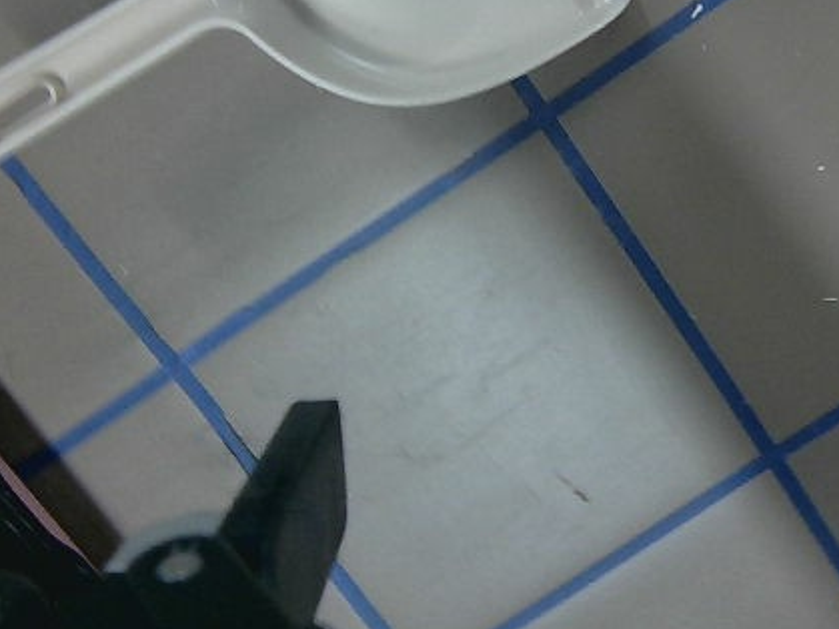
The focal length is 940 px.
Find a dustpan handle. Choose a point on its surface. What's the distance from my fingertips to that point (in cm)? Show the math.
Where the fingertips would meet: at (624, 409), depth ≈ 15.9 cm
Dustpan handle: at (13, 105), depth ≈ 39.8 cm
Forward = object depth - fingertip depth = 39.8 - 15.9 = 23.9 cm
Right of the fingertips ≈ -24.3 cm
Down from the fingertips ≈ -7.1 cm
Total distance = √(forward² + right² + down²) = √(23.9² + (-24.3)² + (-7.1)²) = 34.8 cm
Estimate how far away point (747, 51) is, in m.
0.497
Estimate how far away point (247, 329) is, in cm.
50.1
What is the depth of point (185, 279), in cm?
49.5
